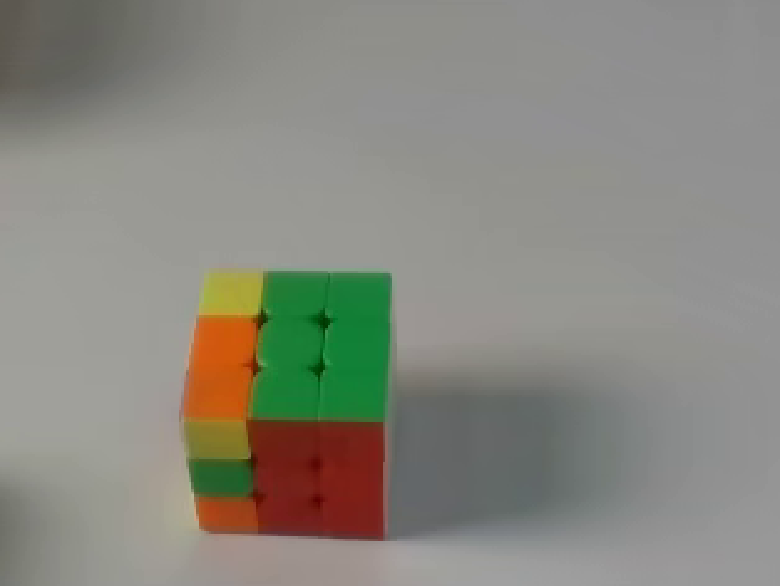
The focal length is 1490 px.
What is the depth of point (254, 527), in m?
0.434
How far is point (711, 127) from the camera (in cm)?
54.8
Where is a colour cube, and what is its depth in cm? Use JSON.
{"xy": [289, 425], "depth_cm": 39.2}
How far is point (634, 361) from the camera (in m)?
0.478
